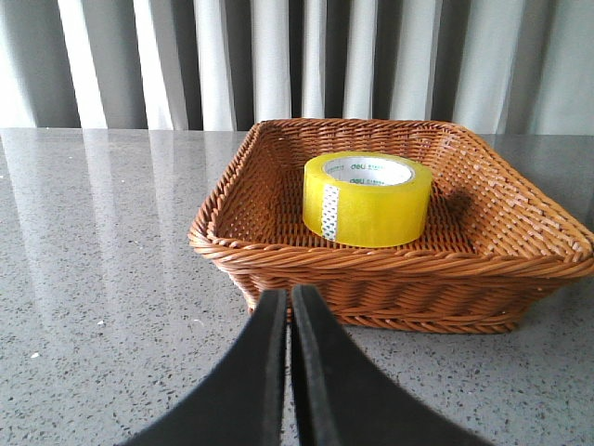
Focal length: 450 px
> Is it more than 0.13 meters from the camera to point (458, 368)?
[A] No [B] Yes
B
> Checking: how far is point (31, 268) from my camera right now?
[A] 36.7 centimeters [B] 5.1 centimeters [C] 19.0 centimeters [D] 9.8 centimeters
A
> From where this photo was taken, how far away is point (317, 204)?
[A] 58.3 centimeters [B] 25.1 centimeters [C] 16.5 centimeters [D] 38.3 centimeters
D
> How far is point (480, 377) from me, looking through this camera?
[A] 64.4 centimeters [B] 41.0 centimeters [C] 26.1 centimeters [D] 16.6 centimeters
C
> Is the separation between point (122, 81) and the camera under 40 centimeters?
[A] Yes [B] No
B
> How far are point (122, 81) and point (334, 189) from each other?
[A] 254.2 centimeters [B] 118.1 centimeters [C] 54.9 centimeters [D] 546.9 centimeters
C
